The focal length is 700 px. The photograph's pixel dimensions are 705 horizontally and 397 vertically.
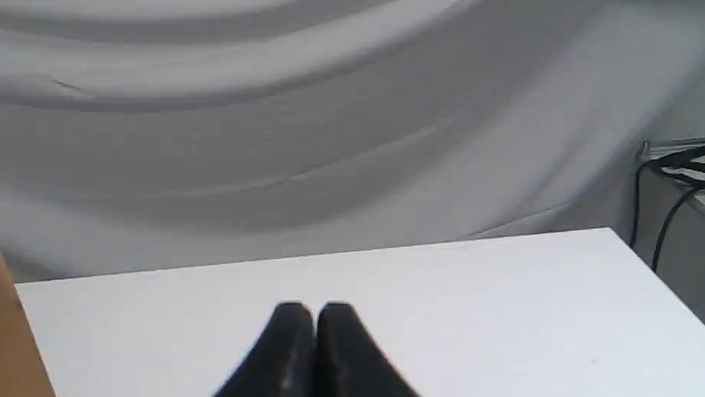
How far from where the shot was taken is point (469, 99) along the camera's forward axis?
3.512 feet

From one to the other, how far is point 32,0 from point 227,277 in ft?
1.798

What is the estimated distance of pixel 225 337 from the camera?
0.552m

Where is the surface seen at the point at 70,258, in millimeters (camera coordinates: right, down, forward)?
(-454, 97, 1107)

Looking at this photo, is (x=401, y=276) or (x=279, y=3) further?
(x=279, y=3)

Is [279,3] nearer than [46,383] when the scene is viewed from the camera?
No

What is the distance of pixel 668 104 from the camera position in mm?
1133

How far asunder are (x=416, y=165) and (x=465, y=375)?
2.115 ft

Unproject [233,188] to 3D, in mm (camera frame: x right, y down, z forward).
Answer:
(-185, -15, 1076)

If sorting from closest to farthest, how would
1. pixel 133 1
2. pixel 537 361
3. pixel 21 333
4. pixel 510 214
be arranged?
pixel 21 333 < pixel 537 361 < pixel 133 1 < pixel 510 214

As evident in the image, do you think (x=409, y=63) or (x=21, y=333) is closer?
(x=21, y=333)

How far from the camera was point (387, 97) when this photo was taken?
40.90 inches

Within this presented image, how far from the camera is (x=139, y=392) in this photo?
0.497 meters

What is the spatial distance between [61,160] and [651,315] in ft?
2.761

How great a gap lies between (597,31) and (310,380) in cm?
108.4

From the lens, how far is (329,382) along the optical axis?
9.0 cm

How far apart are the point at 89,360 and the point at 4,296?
0.226 meters

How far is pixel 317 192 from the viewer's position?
1.097m

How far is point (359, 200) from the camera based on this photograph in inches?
44.01

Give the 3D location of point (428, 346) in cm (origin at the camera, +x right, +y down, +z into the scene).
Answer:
(5.6, 10.8, 52.0)

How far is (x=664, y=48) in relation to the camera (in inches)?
43.16

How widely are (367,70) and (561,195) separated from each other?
399 millimetres

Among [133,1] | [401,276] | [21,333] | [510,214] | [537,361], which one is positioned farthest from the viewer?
[510,214]
